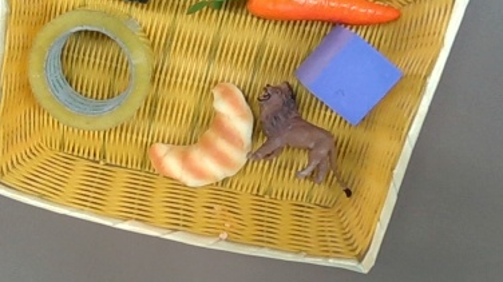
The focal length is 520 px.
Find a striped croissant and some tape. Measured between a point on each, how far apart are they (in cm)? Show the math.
Striped croissant: pixel (216, 158), depth: about 49.9 cm
Tape: pixel (76, 110), depth: about 48.5 cm
Offset across the image: about 13.9 cm
Depth offset = 49.9 - 48.5 = 1.4 cm
Distance = sqrt(offset across the image^2 + depth offset^2) = sqrt(13.9^2 + 1.4^2) = 14.0 cm
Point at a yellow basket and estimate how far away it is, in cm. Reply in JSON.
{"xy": [96, 177], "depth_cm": 53.4}
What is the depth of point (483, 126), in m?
0.519
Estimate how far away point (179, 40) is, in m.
0.502
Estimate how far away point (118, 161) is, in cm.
54.5
